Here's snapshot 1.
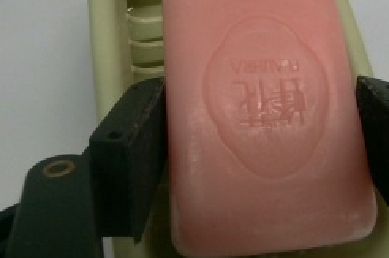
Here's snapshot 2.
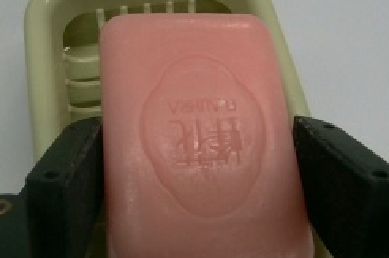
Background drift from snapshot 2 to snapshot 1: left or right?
Right
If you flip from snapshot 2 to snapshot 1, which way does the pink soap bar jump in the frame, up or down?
Up
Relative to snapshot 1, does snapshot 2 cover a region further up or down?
Up
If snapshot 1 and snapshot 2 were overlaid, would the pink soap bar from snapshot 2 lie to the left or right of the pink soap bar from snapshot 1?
Left
